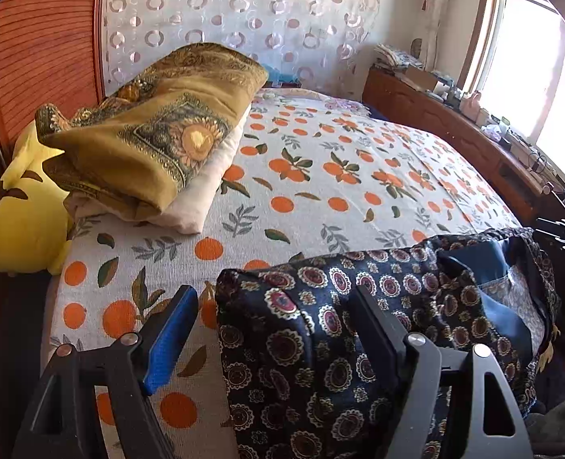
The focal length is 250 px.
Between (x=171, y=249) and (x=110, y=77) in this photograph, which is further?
(x=110, y=77)

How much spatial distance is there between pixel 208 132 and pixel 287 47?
198.1 centimetres

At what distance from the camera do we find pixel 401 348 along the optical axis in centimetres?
6.9

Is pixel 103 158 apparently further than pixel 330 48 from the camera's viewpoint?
No

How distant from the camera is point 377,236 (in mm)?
209

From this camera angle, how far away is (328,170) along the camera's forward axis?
26.3 cm

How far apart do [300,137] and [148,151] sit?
212 mm

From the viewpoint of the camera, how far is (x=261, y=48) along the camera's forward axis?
61.97 inches

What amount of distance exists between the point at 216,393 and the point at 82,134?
18.4cm

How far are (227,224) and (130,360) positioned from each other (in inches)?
5.32

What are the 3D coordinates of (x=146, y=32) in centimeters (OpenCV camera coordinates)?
(-99.1, -146.7, 119.2)

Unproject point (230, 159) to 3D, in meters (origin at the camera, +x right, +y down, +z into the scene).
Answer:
(-0.049, -0.067, 0.227)

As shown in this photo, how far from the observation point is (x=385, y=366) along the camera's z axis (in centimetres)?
7.0

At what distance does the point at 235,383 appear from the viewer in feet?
0.35

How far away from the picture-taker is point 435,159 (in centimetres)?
37.7

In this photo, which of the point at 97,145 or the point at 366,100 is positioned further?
the point at 366,100

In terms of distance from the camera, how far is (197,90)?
210 millimetres

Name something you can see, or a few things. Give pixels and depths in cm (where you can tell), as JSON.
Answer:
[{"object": "yellow plush", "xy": [25, 223]}, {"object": "orange-print sheet", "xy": [319, 182], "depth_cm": 24.5}, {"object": "wooden headboard", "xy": [38, 58]}, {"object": "folded gold quilt", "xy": [158, 126], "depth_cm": 14.9}]
